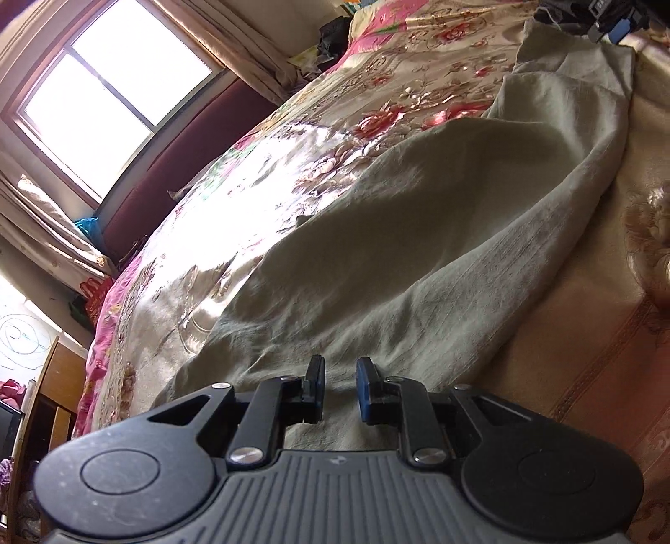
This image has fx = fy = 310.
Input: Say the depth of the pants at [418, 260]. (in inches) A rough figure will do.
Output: ~7 in.
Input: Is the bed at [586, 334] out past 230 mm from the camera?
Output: No.
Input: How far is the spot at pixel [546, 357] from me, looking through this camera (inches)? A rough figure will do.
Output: ~4 in.
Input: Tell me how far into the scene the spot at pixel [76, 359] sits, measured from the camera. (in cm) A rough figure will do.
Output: ~105 cm.
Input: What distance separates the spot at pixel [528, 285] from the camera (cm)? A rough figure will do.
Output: ~12 cm.
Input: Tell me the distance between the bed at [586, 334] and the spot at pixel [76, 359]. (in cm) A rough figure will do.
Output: ~165 cm.
